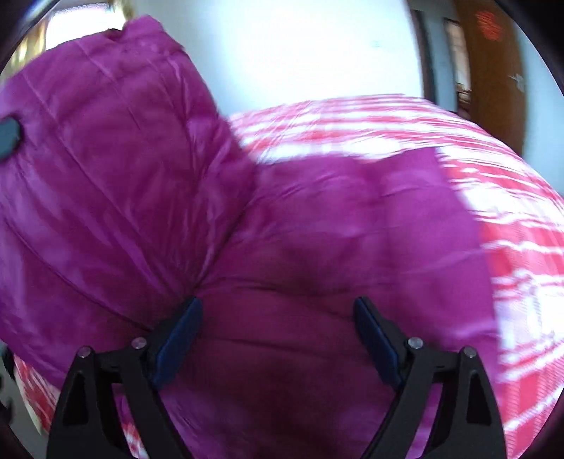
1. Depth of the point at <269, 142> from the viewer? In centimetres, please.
47.8
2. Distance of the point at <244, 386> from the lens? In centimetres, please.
10.2
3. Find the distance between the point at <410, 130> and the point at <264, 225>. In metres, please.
0.445
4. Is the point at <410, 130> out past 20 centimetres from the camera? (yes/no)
Yes
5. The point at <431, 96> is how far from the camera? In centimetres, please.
215.0
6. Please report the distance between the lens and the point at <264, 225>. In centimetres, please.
20.6
